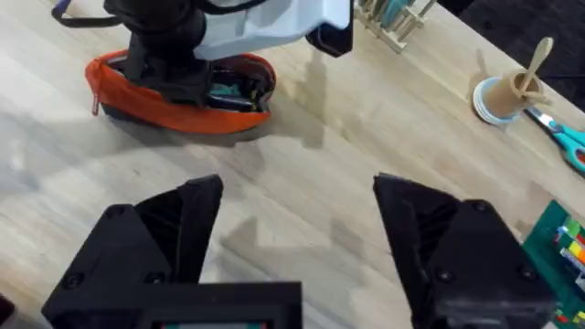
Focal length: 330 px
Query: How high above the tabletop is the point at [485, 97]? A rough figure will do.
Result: ~2 centimetres
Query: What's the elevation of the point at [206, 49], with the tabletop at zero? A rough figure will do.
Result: ~21 centimetres
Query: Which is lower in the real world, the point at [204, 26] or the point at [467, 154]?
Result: the point at [467, 154]
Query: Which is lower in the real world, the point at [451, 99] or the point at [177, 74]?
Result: the point at [451, 99]
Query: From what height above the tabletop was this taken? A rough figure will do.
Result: ~47 centimetres
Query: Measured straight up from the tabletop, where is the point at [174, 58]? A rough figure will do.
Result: ~20 centimetres
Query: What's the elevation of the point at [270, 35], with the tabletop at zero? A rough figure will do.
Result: ~25 centimetres
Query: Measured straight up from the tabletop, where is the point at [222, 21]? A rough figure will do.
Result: ~23 centimetres
